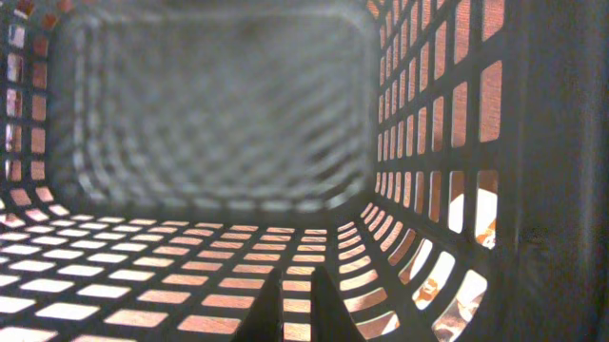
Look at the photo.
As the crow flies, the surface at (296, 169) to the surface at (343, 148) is 2.0 inches.
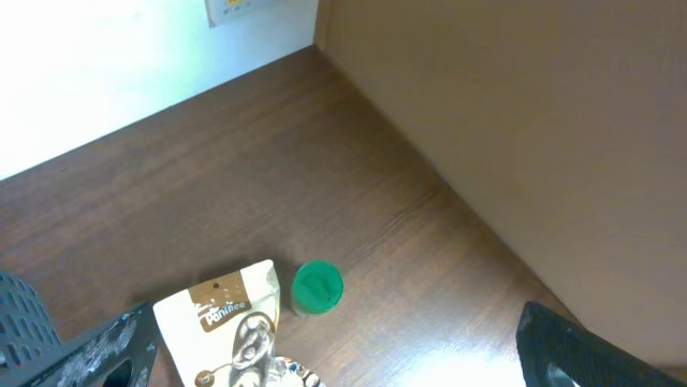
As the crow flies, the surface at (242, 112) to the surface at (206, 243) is 10.1 inches.
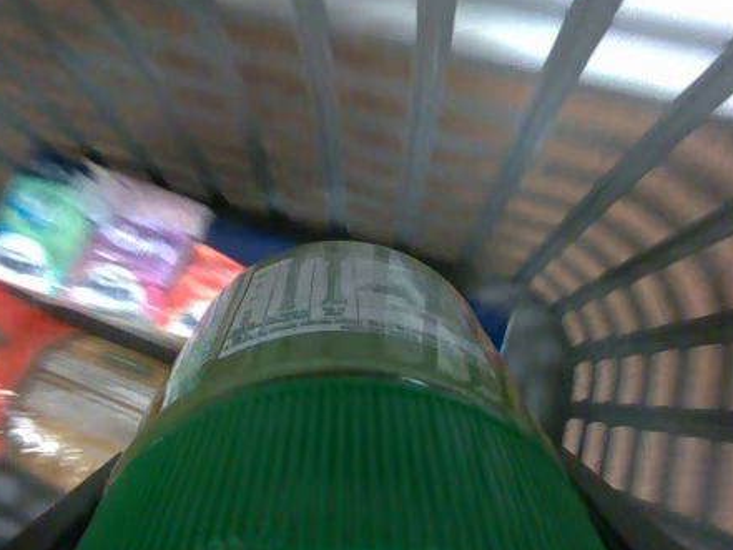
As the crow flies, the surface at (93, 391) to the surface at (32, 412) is 1.4 inches.
